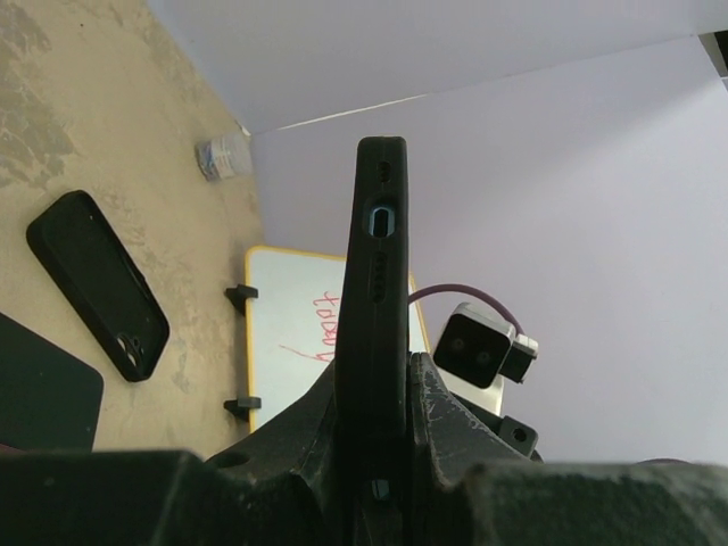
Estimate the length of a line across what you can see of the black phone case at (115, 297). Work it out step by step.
Real span: about 15.3 cm
Edges: (50, 207), (158, 357)
Span in pixels = sqrt((158 - 50)^2 + (357 - 207)^2) = 185 px
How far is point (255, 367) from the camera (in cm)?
60.5
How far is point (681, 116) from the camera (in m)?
0.912
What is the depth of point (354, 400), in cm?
8.9
